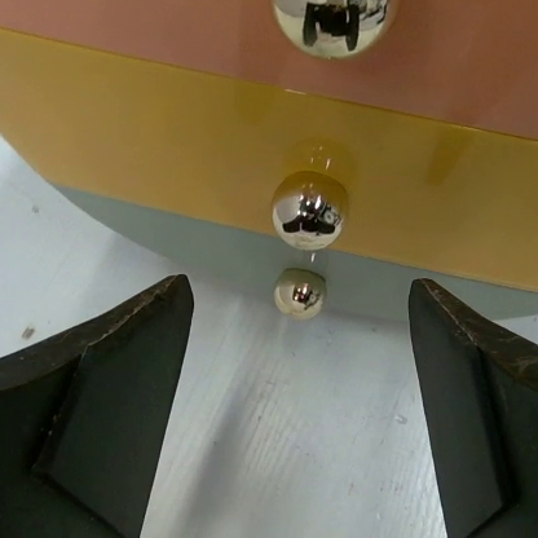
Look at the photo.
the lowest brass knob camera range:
0.212 meters
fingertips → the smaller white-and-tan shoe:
not in view
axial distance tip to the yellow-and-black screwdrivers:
no yellow-and-black screwdrivers in view
